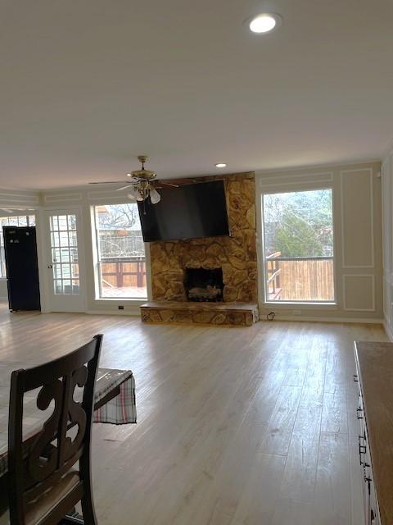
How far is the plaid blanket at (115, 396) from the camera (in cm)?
211.1
